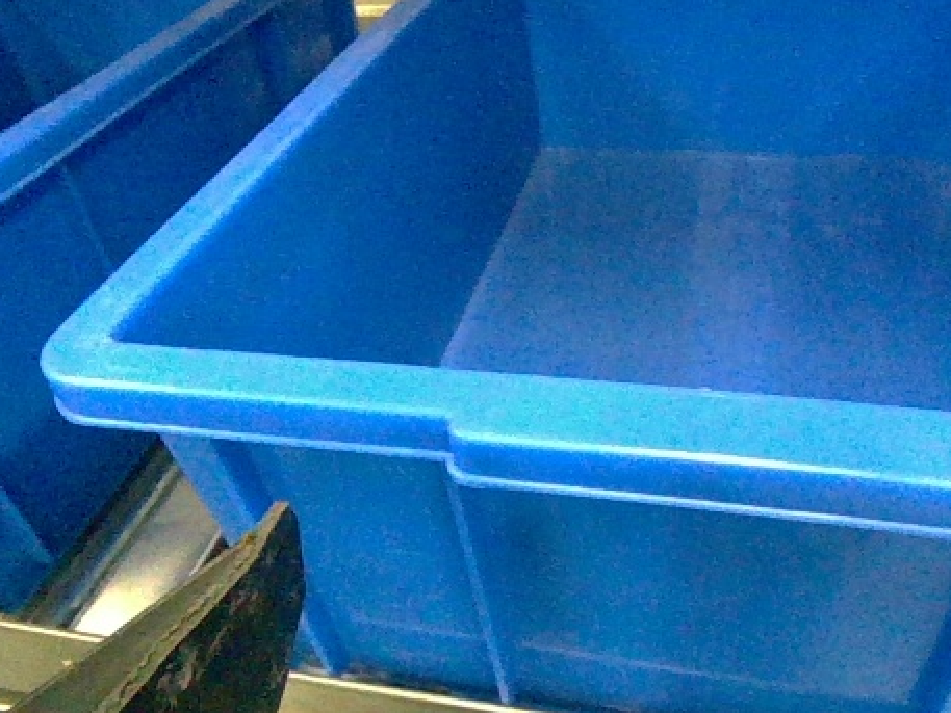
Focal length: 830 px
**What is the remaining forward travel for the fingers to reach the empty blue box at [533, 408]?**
2.7 inches

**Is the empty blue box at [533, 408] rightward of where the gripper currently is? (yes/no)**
no

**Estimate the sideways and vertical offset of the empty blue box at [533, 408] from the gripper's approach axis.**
left 0.6 inches, down 1.0 inches

